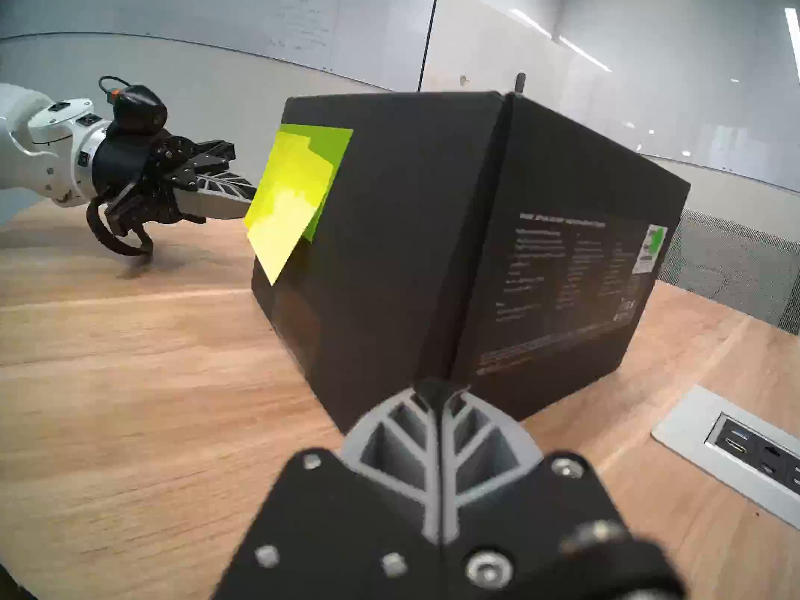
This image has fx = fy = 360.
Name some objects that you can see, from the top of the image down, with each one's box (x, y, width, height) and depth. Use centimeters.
- black cardboard box: [252, 92, 438, 341], 13.3 cm
- green sticky note: [280, 124, 73, 117], 19.4 cm
- yellow sticky note: [244, 130, 90, 155], 22.3 cm

